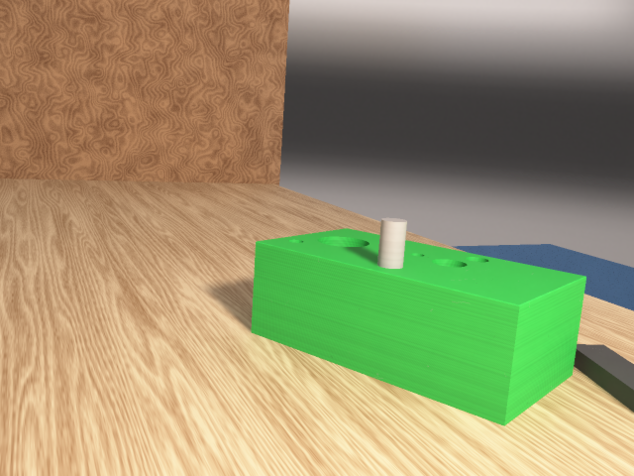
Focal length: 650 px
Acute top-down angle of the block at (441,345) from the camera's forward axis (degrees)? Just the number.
51
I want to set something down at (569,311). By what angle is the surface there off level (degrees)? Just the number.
90
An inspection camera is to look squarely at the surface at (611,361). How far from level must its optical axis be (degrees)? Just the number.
90
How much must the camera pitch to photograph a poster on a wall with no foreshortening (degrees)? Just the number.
11
